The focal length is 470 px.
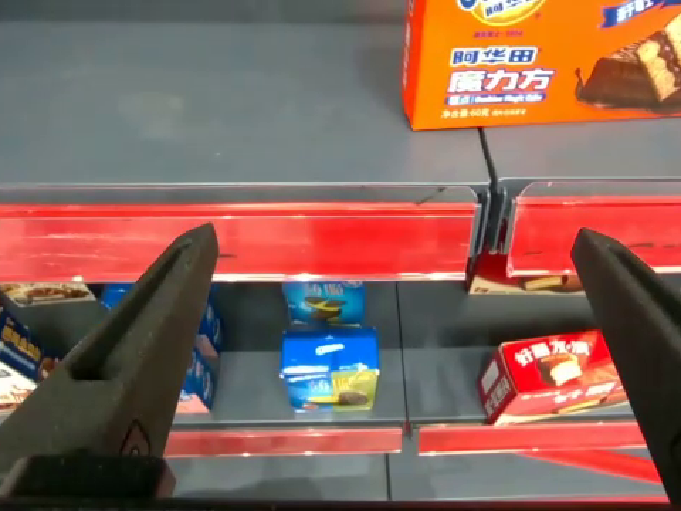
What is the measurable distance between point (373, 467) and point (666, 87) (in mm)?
553

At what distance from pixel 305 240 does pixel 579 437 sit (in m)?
0.518

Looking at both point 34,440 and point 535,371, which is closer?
point 34,440

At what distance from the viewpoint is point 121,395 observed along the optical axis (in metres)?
0.076

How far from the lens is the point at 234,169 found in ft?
0.741

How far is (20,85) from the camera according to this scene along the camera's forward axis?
0.872 ft

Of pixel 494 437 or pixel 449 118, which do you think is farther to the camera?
pixel 494 437

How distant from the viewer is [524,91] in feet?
0.725

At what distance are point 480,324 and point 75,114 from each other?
0.530m

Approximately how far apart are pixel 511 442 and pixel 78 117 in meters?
0.562

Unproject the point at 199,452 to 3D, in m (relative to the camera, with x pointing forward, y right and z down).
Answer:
(0.592, -0.176, 0.247)

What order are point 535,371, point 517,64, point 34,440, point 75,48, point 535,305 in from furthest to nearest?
point 535,305 > point 535,371 > point 75,48 > point 517,64 > point 34,440

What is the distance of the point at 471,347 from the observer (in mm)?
613

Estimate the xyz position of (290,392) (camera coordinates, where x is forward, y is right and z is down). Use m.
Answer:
(0.512, -0.054, 0.150)

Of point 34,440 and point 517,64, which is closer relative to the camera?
point 34,440

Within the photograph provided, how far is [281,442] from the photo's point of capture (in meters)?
0.577

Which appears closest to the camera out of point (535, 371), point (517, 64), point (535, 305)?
point (517, 64)

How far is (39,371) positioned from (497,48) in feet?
1.860

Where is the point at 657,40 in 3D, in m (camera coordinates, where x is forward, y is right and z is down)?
(0.202, 0.145, -0.098)

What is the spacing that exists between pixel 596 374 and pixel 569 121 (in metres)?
0.342

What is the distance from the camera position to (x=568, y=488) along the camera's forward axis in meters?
0.601

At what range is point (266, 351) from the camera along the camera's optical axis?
61.2 cm

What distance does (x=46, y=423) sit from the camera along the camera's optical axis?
70mm
